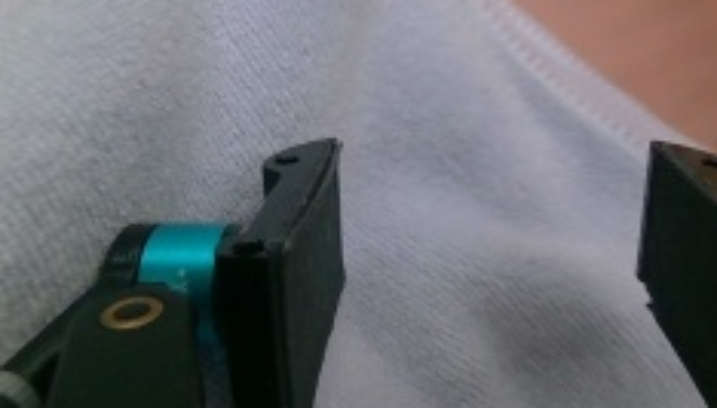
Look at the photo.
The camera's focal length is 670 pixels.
Q1. Determine whether the spot at pixel 715,127 is located at a distance greater than 2.8 inches from the camera. (Y/N)
A1. Y

Q2. Determine whether the spot at pixel 148,268 is located at a distance greater than 5 inches from the camera. (Y/N)
A2. N

Q3. Determine whether the spot at pixel 663,47 is located at a distance greater than 15 inches from the camera. (Y/N)
A3. N

Q4. Determine whether the spot at pixel 111,326 is located at a distance greater than 4.8 inches from the camera. (Y/N)
A4. N

